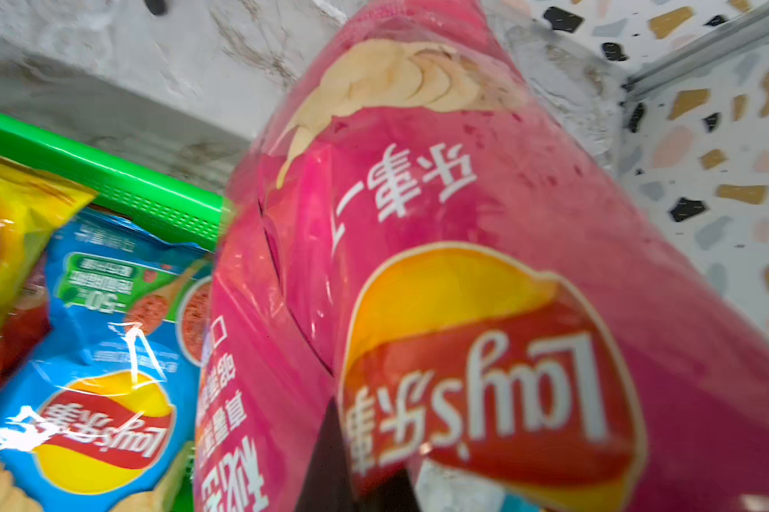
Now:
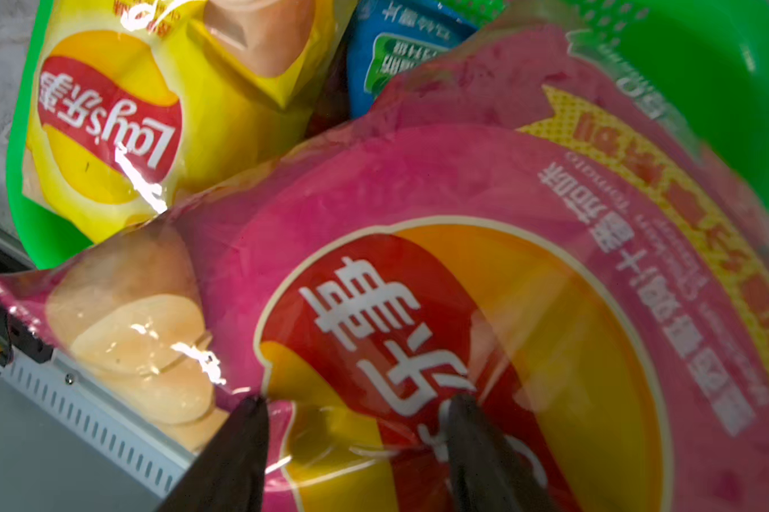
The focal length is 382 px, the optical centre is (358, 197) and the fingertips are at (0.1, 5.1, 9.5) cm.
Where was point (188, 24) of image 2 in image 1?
out of view
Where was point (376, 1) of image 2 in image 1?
[72, 224]
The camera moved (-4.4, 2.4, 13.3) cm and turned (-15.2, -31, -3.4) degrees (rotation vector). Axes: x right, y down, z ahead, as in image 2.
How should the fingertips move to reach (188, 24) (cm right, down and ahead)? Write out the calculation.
Same point in image 1: out of view, so can't triangulate
Estimated depth ≈ 16.0 cm
Right of the camera ≈ -7.1 cm
Down from the camera ≈ -6.8 cm
From the fingertips = (right, down, depth) - fingertips = (-7.1, -6.8, 16.0) - (0.1, 5.1, 9.5) = (-7.2, -11.9, 6.5) cm
Between the fingers? no
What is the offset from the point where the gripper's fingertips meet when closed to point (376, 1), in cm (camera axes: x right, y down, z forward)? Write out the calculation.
Same point in image 1: (72, 224)
Lens distortion: small, but non-square pixels can throw off triangulation
Estimated depth ≈ 20.2 cm
Right of the camera ≈ 1.0 cm
Down from the camera ≈ -9.7 cm
From the fingertips = (right, down, depth) - fingertips = (1.0, -9.7, 20.2) - (0.1, 5.1, 9.5) = (0.9, -14.8, 10.7) cm
Between the fingers? no
